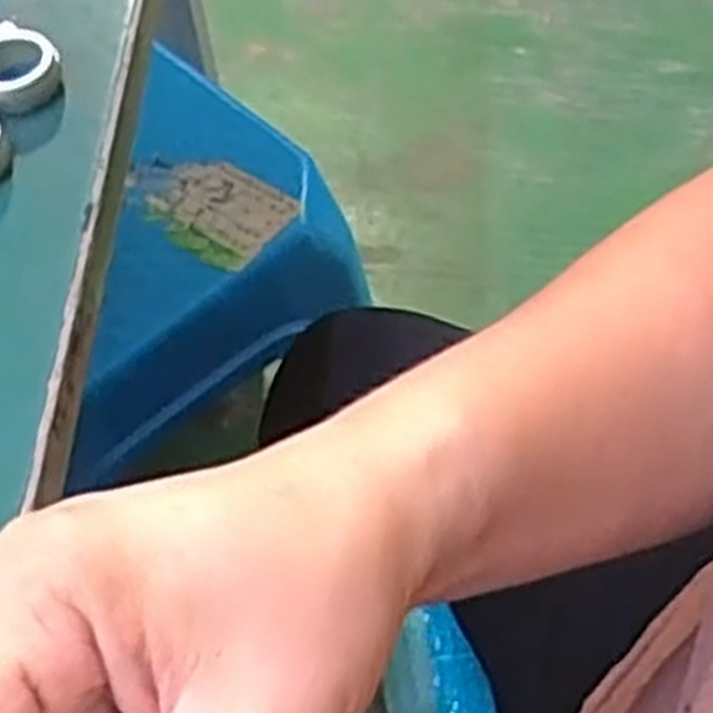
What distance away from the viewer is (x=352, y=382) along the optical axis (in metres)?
0.63

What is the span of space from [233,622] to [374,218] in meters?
1.08

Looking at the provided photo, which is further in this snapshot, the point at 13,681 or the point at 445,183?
the point at 445,183

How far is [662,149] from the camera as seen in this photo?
4.315 feet

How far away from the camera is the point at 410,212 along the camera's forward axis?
1261 mm

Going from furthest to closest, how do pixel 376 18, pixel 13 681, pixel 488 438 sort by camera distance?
pixel 376 18, pixel 488 438, pixel 13 681

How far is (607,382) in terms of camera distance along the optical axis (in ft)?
0.89

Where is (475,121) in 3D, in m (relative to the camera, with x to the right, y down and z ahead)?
(0.136, -0.268, 1.337)

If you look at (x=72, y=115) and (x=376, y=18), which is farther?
(x=376, y=18)

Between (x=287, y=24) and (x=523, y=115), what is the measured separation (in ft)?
1.02

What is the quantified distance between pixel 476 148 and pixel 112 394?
2.575ft

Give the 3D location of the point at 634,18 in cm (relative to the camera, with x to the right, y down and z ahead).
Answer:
(33.4, -40.5, 141.5)

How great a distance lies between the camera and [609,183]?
1.29m

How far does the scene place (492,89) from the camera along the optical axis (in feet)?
4.52

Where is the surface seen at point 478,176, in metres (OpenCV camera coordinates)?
(0.135, -0.199, 1.291)

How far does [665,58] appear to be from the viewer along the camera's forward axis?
4.538 feet

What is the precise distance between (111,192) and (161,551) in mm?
171

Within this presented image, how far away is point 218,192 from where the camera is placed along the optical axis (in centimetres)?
66.5

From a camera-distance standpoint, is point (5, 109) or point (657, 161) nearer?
point (5, 109)

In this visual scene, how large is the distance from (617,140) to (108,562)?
121.7 cm

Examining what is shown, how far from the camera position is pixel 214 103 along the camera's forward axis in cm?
70.1

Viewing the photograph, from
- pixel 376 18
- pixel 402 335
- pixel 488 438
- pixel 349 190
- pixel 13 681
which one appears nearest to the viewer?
pixel 13 681

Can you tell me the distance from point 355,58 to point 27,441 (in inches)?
46.67
